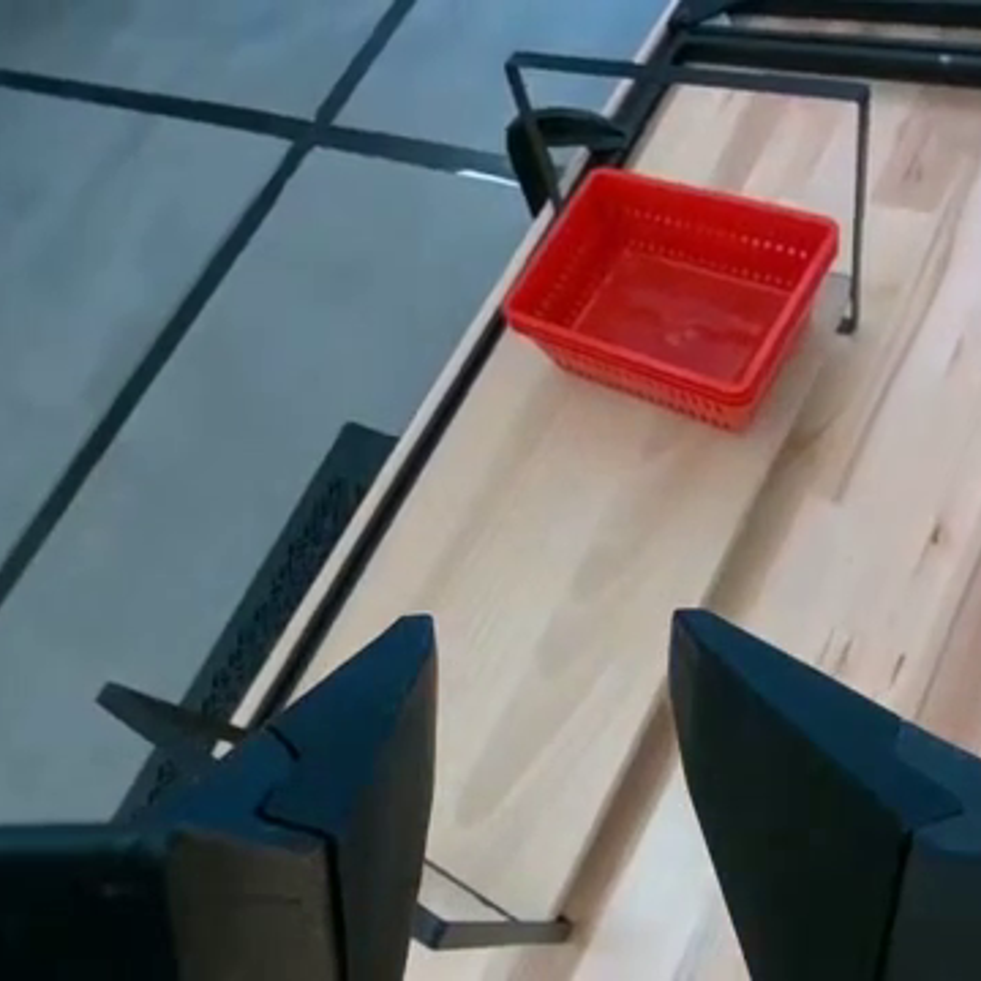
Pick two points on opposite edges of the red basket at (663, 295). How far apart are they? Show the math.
Physical size ≈ 15.9 cm
Edge pixels: (546, 238), (799, 332)
Size in pixels = √((799 − 546)² + (332 − 238)²) = 270 px
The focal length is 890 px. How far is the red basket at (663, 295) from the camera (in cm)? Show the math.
Distance from the camera = focal length × physical size ÷ size in pixels = 890 × 15.9 ÷ 270 = 52.4 cm
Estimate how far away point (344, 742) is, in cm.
7.1
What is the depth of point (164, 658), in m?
1.692
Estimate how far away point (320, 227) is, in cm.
206.7
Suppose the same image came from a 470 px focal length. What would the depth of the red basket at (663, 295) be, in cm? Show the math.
Distance from the camera = focal length × physical size ÷ size in pixels = 470 × 15.9 ÷ 270 = 27.7 cm
